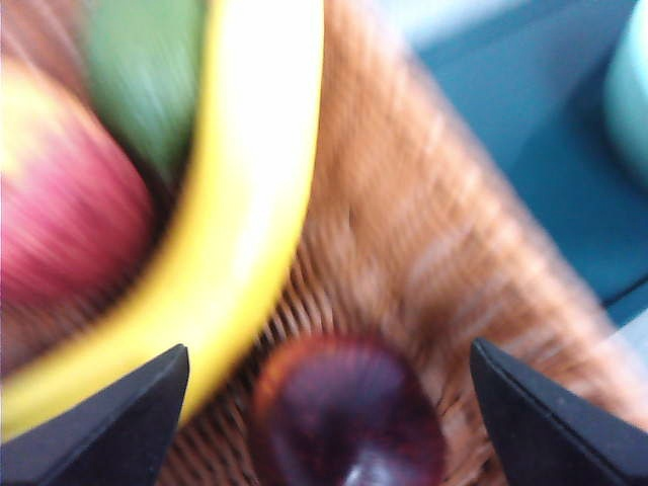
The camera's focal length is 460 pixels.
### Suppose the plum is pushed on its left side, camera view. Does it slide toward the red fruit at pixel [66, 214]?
no

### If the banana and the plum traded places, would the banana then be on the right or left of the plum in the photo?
right

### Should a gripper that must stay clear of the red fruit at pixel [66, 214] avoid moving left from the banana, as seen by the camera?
yes

